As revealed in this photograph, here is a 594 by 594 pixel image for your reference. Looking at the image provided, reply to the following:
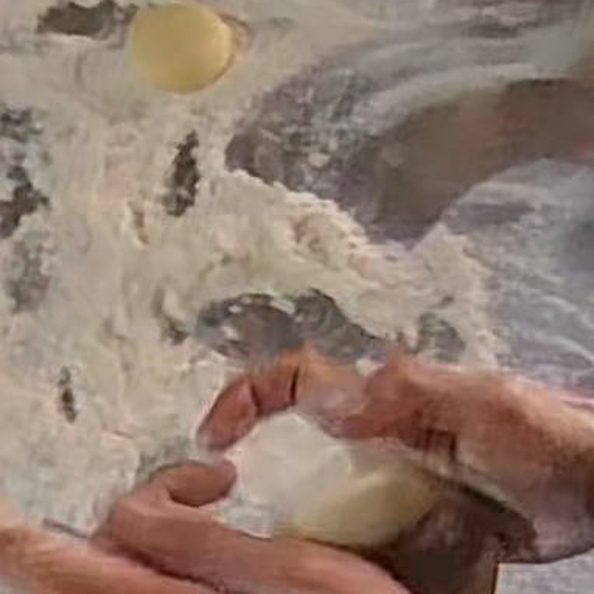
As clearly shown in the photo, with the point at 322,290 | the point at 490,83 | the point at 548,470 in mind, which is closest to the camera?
the point at 548,470

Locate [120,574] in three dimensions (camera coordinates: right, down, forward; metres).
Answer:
(-0.048, 0.076, 0.325)

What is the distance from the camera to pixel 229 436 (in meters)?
0.379

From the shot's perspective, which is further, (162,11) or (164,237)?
(162,11)

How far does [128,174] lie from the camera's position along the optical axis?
2.121 feet

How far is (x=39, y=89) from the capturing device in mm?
682

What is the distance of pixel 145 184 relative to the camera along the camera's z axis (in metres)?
0.641

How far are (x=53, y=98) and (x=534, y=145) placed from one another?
0.264 m

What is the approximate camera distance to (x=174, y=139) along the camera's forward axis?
66.1 cm

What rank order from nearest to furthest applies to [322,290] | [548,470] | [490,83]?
[548,470]
[322,290]
[490,83]

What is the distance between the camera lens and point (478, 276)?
1.961 ft

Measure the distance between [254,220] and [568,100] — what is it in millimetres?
190

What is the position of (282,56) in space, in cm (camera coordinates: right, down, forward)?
(-0.7, -13.5, 68.5)

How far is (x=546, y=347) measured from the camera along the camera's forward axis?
57.1 cm

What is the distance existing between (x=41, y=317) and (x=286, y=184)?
0.145 metres

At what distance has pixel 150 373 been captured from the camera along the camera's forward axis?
0.579m

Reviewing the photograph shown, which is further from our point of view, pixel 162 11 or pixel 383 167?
pixel 162 11

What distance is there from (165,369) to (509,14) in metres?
0.296

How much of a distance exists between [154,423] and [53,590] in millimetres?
245

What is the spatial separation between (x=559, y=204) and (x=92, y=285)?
0.244 metres

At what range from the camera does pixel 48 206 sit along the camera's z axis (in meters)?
0.637

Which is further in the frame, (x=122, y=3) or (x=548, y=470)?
(x=122, y=3)

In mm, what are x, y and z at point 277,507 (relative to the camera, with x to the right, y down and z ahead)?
(-9, 94, 524)
